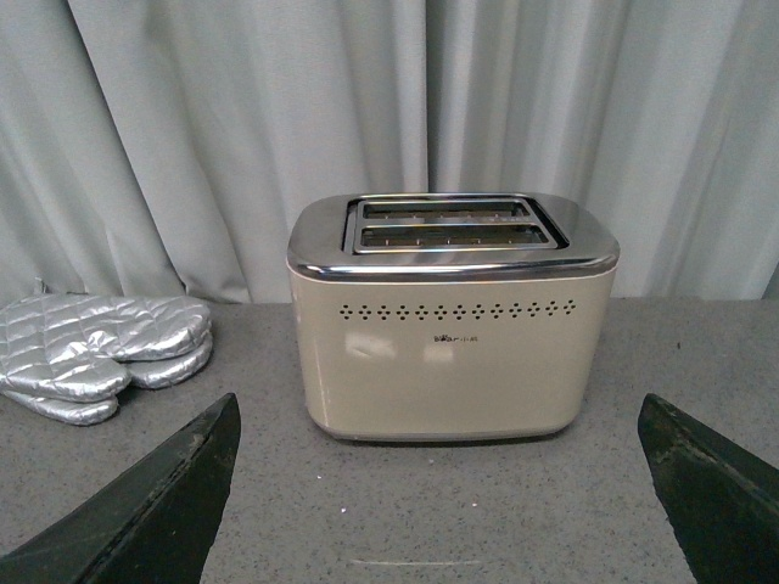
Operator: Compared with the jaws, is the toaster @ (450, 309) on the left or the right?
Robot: right
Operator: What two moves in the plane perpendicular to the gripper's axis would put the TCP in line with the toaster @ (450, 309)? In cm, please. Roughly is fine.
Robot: right 3 centimeters / down 11 centimeters
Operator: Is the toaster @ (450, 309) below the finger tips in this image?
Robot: no
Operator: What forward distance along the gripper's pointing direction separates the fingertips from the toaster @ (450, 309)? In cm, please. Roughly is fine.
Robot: 22 centimeters
